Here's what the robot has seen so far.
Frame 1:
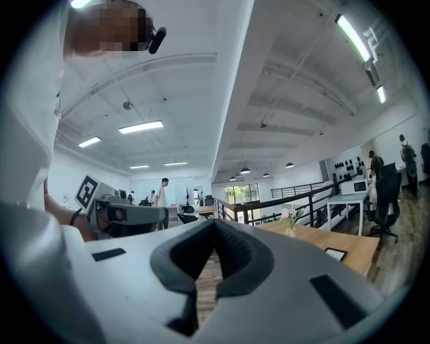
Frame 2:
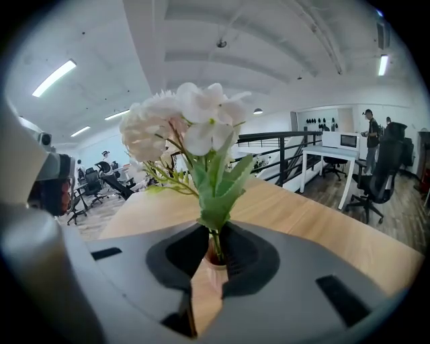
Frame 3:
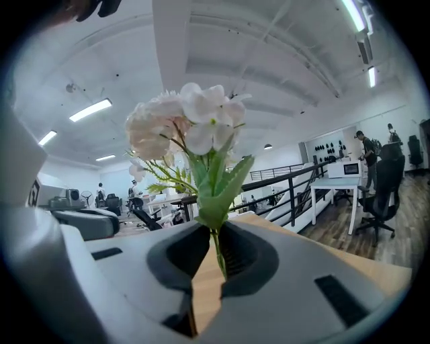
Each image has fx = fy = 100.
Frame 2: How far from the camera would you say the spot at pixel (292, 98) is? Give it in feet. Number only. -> 12.7
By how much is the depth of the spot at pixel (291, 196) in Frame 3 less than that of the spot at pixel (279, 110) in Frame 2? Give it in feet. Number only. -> 11.0
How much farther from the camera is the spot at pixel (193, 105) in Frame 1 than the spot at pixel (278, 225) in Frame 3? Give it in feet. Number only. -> 6.5
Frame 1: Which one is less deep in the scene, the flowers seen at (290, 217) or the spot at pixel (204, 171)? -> flowers seen at (290, 217)
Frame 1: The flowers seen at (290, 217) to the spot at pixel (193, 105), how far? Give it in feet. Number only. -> 10.6
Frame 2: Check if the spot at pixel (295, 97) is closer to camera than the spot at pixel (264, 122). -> yes
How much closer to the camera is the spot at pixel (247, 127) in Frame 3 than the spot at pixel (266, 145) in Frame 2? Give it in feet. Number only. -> 4.0
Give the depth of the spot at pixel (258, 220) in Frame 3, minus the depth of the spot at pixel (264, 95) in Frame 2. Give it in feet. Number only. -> -13.9
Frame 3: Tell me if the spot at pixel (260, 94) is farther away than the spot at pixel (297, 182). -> no
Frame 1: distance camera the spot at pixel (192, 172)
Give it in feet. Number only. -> 19.7
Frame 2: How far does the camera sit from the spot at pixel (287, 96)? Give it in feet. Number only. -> 13.2
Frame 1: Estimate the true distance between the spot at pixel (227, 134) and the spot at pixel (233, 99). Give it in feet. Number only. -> 2.2
